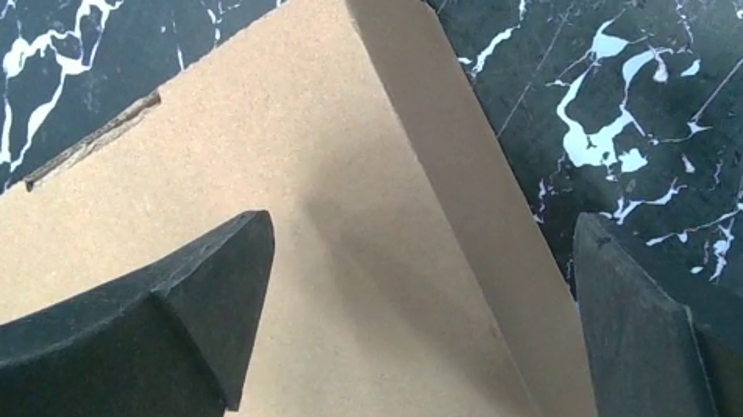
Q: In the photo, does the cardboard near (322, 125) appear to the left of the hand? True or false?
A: True
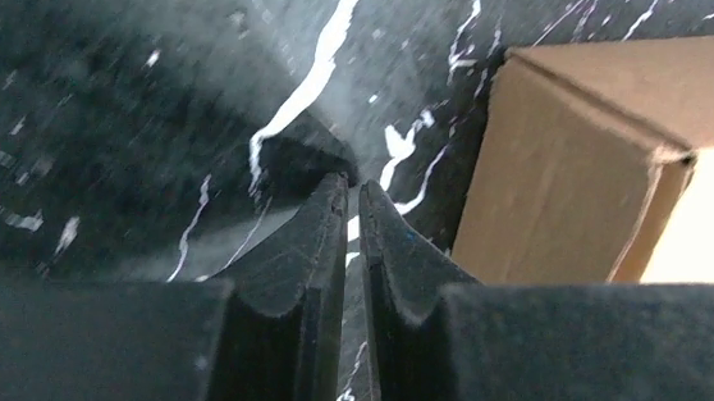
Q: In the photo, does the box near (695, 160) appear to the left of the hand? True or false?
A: False
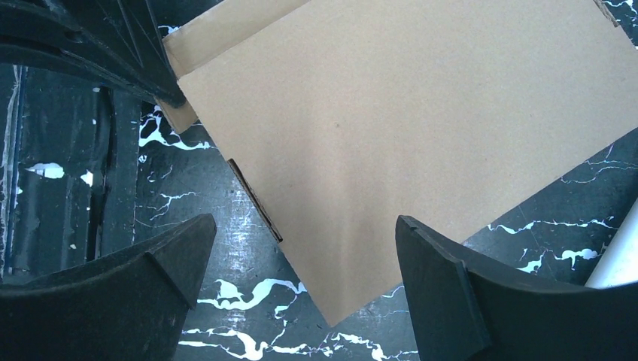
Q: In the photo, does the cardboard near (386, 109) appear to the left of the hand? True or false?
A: False
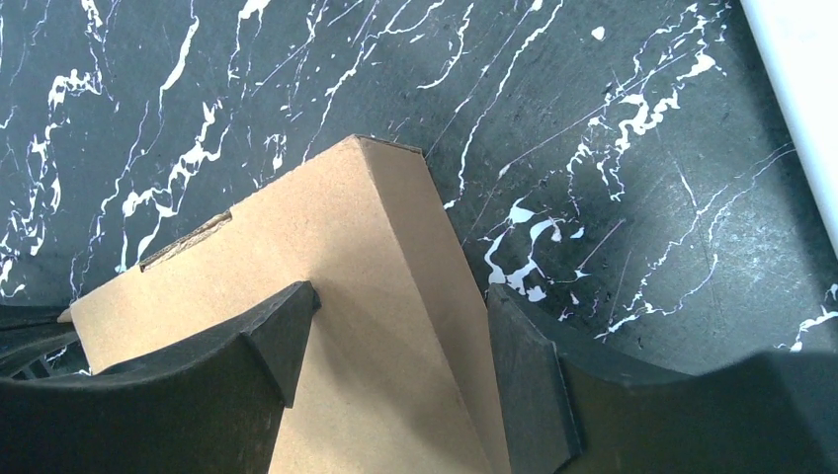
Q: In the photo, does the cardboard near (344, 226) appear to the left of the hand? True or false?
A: True
